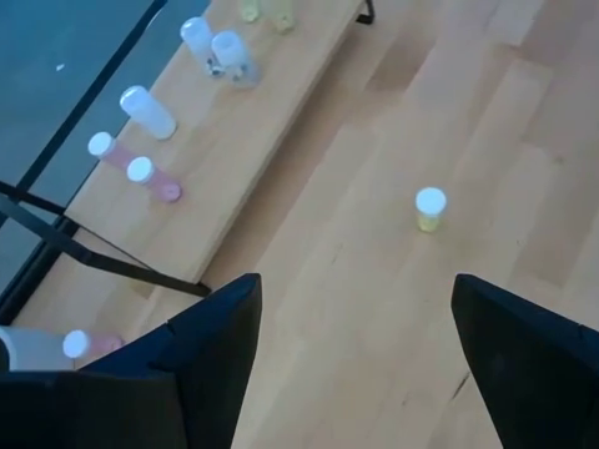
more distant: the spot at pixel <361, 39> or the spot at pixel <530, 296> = The spot at pixel <361, 39>
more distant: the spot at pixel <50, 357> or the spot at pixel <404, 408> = The spot at pixel <50, 357>
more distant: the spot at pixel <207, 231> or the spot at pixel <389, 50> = The spot at pixel <389, 50>
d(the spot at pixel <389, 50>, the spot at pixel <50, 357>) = 20.8 inches
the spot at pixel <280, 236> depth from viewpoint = 18.0 inches
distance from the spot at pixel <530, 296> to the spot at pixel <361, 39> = 14.5 inches
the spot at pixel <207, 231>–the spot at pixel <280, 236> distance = 3.1 inches
